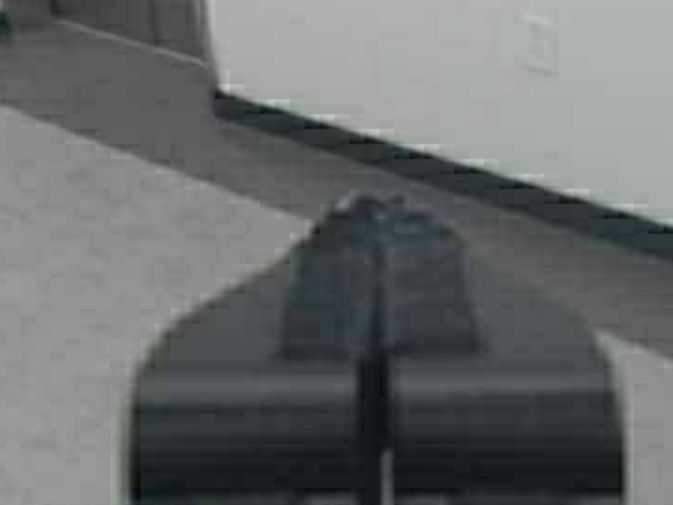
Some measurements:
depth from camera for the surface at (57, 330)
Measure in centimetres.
The camera is 238.3 cm from the surface at (57, 330).
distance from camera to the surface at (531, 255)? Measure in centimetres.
It's about 248.5 cm away.
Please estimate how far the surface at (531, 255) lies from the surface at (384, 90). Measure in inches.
The distance is about 22.3 in.
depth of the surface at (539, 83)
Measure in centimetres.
Looks like 245.5 cm.
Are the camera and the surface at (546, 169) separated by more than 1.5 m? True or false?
true
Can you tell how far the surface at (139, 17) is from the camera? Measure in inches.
The surface at (139, 17) sits about 150.4 in away.
